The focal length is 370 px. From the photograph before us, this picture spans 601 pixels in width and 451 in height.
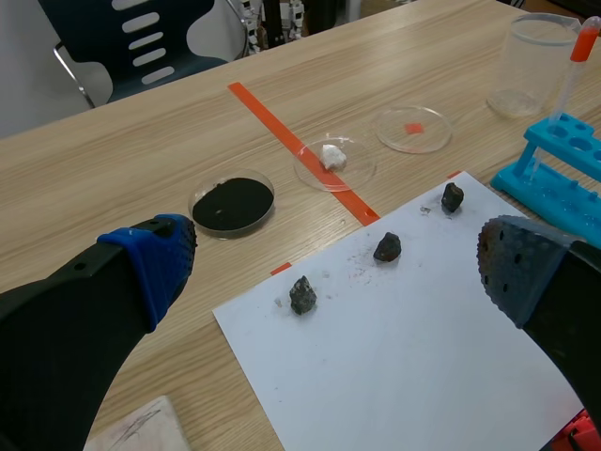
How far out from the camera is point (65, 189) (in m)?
0.415

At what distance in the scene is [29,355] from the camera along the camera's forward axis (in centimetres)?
6.3

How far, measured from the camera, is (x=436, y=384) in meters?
0.264

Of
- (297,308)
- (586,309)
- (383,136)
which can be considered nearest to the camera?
(586,309)

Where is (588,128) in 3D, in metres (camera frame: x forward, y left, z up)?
(0.327, -0.255, 0.093)

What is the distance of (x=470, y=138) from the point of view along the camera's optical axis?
1.439 ft

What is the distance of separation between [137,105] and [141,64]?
74.6 cm

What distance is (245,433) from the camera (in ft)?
0.819

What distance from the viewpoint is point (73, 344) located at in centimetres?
7.2

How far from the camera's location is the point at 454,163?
16.18 inches

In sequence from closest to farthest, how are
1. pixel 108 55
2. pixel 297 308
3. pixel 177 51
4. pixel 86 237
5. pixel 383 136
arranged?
pixel 297 308, pixel 86 237, pixel 383 136, pixel 108 55, pixel 177 51

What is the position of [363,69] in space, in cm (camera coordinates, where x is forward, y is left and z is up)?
(55.3, -9.0, 24.6)

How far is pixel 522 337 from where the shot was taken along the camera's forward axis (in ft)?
0.925

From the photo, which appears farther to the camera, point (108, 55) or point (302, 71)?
point (108, 55)

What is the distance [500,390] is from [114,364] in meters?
0.267

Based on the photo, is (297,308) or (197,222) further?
(197,222)

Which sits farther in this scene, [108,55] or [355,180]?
[108,55]

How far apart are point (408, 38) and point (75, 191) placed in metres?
0.548

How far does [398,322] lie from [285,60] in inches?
18.11

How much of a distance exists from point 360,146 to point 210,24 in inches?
42.39

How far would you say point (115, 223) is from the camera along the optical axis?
37.9cm

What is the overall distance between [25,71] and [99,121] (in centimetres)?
66.2

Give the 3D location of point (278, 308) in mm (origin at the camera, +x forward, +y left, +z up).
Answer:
(308, 21, -64)
